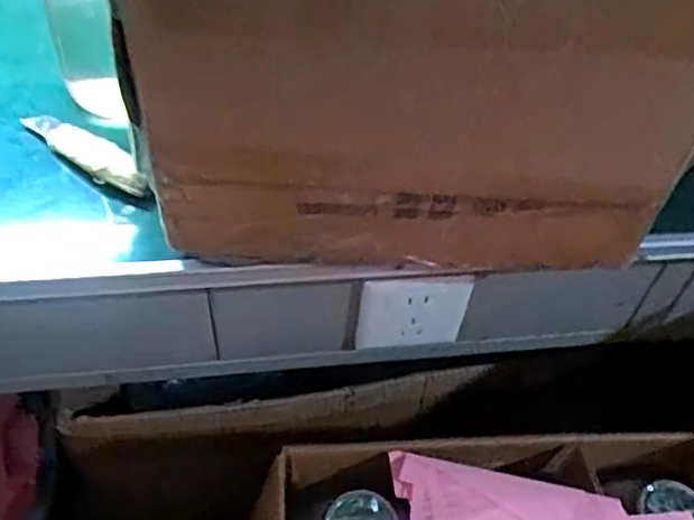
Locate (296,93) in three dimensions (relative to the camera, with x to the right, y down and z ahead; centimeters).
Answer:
(-3.1, -10.3, 42.9)

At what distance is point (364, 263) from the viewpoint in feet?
1.425

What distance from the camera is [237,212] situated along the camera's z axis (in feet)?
1.290

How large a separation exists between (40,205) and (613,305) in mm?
436

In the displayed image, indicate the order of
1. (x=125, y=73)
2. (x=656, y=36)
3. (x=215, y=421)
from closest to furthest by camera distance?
(x=125, y=73) → (x=656, y=36) → (x=215, y=421)

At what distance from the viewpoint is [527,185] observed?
0.390 m

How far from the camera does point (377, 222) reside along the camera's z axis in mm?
406

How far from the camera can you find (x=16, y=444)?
0.797 meters

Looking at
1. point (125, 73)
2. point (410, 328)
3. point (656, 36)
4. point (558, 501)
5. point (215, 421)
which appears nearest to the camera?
point (125, 73)

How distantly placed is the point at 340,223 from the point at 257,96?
3.63 inches

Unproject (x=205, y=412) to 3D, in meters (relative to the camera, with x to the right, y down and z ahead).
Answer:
(-0.124, 0.135, 0.610)

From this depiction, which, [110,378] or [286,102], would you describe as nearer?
[286,102]

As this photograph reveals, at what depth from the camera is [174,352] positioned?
52.8 cm

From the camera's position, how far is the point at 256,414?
24.66 inches

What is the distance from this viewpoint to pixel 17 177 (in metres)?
0.475

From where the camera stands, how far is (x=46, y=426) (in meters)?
0.792

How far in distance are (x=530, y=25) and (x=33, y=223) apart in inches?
12.90

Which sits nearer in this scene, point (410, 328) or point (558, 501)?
point (558, 501)

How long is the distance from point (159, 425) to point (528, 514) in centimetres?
32.5

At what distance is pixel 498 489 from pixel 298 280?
198mm

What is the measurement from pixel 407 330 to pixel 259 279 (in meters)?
0.146

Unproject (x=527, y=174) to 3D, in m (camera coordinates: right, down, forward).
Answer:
(0.101, -0.048, 0.388)

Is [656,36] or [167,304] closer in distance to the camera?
[656,36]
